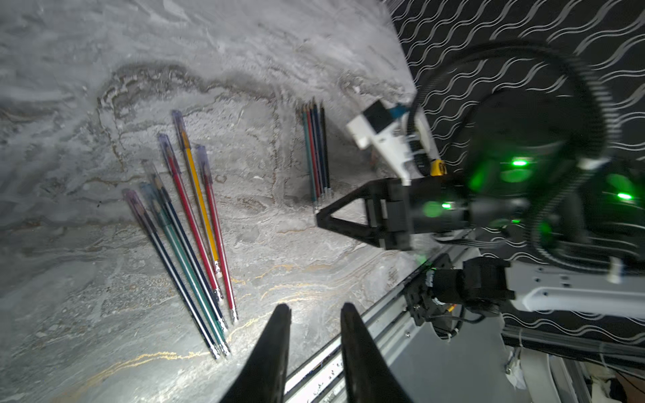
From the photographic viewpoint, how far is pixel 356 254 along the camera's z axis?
0.393 m

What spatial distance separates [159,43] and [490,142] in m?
0.389

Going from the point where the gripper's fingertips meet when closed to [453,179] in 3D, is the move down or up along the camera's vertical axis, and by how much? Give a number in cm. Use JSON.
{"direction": "up", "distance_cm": 6.2}

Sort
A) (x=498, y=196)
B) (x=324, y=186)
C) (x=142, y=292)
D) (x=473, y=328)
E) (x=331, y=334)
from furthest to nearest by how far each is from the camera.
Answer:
(x=473, y=328) → (x=324, y=186) → (x=331, y=334) → (x=142, y=292) → (x=498, y=196)

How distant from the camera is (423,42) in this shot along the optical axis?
727 mm

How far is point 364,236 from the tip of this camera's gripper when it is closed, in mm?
169

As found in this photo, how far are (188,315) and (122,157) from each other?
0.565 ft

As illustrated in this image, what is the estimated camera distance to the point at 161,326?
0.223 m

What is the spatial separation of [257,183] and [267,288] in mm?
133

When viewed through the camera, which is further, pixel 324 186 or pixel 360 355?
pixel 324 186

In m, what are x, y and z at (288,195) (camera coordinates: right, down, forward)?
(-0.044, 0.007, 0.344)

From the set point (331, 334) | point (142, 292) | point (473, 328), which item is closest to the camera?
point (142, 292)

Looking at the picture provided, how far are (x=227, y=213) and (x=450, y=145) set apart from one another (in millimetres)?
695

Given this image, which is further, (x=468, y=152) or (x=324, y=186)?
(x=324, y=186)

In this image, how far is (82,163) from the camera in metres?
0.220

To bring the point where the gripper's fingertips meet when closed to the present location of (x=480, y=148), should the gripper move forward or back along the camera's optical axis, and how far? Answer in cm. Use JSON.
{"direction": "forward", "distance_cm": 9.5}

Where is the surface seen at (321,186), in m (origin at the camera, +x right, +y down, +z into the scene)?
(0.007, -0.007, 0.384)

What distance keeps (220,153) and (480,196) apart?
0.298 m

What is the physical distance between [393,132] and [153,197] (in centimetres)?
26.8

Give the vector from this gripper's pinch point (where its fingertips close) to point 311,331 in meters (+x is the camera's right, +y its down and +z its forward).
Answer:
(-0.008, 0.132, 0.216)

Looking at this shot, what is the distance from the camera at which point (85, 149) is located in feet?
0.734

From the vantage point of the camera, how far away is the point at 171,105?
281 millimetres

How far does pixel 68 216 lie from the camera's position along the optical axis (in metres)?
0.206

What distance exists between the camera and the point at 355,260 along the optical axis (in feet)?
1.277

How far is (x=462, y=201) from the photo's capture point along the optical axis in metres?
0.214

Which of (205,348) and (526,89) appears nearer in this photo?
(205,348)

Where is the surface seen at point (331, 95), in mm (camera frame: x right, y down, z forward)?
(29, -183, 463)
